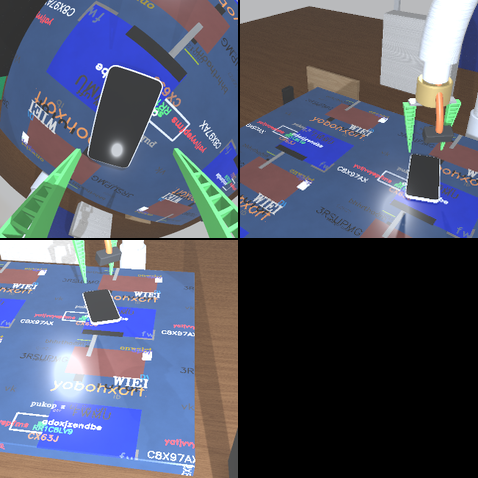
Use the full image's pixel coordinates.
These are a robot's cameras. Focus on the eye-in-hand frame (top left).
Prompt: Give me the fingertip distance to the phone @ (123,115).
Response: From the fingertips, the distance to the phone @ (123,115) comes to 3.5 inches.

